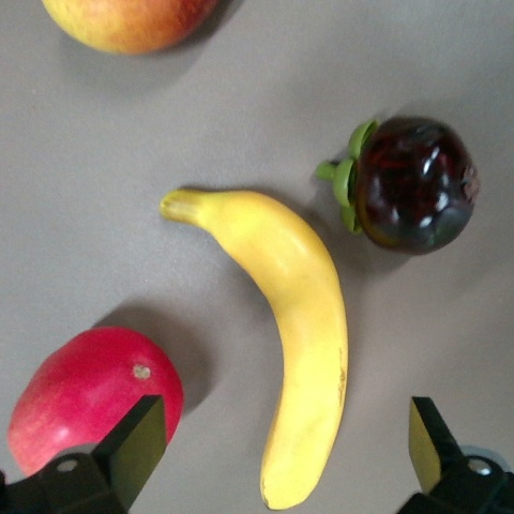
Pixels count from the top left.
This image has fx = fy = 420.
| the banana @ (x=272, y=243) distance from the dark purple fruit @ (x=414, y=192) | 6.9 centimetres. |
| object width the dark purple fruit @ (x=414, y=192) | 5.2 centimetres. |
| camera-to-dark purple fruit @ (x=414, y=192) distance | 17.1 centimetres. |
